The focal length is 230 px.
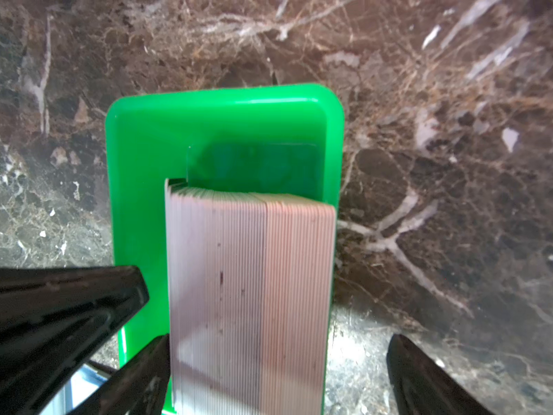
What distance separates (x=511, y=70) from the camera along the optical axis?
9.0 cm

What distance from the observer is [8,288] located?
70 mm

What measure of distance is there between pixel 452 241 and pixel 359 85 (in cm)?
7.6

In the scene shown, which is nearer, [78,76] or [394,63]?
[394,63]

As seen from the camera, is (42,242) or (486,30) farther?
(42,242)

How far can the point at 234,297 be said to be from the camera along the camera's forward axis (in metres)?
0.078

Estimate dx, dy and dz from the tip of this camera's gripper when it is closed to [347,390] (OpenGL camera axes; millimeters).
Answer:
(38, -37, -27)

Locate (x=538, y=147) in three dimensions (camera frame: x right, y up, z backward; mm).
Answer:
(102, 22, -90)

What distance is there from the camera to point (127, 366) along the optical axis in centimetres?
7.3

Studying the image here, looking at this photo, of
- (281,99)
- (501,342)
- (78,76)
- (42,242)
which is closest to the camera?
(281,99)

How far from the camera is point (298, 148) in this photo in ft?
0.374

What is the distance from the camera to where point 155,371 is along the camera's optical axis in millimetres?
79

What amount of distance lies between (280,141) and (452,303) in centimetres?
10.6

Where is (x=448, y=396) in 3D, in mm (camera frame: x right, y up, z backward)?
(46, -47, -59)

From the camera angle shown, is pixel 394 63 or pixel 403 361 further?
pixel 394 63

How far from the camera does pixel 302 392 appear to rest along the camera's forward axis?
7.4 cm

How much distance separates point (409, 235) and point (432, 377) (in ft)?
0.179

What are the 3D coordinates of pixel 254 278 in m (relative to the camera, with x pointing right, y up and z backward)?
(-0.007, -0.022, -0.075)

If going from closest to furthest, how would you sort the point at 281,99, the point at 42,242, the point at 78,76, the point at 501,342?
the point at 281,99, the point at 501,342, the point at 78,76, the point at 42,242

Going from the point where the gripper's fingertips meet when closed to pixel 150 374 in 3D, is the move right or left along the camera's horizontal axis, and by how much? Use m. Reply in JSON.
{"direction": "left", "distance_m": 0.042}

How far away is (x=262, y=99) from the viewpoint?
0.255ft

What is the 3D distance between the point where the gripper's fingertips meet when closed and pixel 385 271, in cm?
6.0

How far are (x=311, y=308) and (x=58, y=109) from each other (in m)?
0.202

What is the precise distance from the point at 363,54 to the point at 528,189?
8.5cm

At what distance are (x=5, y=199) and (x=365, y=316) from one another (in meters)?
0.273

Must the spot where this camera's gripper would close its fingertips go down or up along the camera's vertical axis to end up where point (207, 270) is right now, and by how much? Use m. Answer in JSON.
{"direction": "up", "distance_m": 0.033}

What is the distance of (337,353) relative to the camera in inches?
4.70
